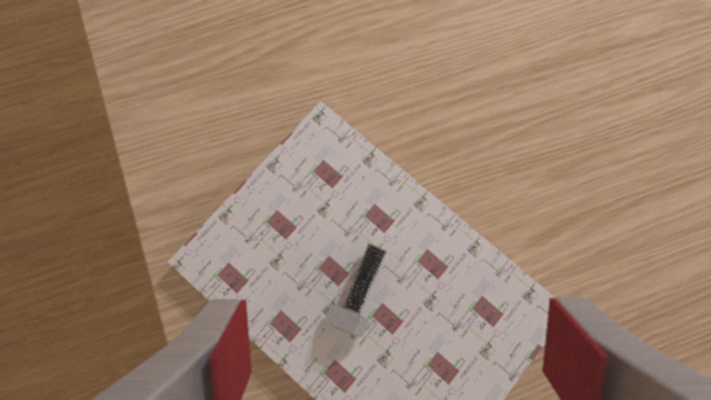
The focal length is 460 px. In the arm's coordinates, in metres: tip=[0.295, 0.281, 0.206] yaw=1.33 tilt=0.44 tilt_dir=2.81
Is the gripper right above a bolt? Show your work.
Bolt: pixel (349, 312)
Where the gripper would land: (363, 308)
Gap right in the image ≈ -0.011 m
Gap up in the image ≈ -0.002 m
Image right, in the arm's axes = (cos(yaw), sin(yaw)) = (cos(1.33), sin(1.33)) = (0.238, 0.971)
Image up, in the arm's axes = (-sin(yaw), cos(yaw)) = (-0.971, 0.238)
Move = gap right × image right + gap up × image up = -0.011 × (0.238, 0.971) + (-0.002) × (-0.971, 0.238) = (-0.001, -0.011) m
Goal = tip + move = (0.295, 0.281) + (-0.001, -0.011) = (0.294, 0.270) m
Length of the move = √((-0.001)² + (-0.011)²) = 0.011 m
Lined up (within 0.02 m)? 0.011 < 0.02, so yes
